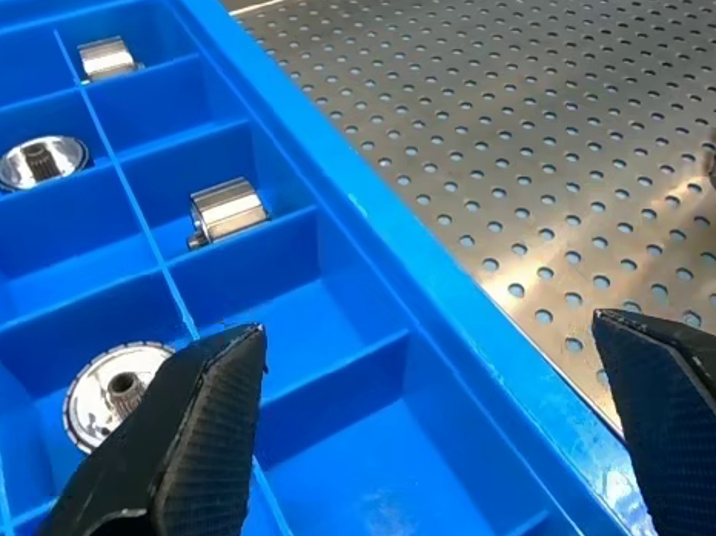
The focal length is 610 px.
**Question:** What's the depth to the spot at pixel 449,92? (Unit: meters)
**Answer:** 0.329 meters

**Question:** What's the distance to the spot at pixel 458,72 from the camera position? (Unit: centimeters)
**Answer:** 33.8 centimeters

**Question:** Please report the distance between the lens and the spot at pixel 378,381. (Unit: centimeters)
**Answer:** 17.3 centimeters

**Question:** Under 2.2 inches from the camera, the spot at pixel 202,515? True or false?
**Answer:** false

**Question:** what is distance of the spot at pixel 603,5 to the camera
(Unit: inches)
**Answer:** 15.2 inches

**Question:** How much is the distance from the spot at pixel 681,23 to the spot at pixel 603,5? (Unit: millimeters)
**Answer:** 50 millimeters

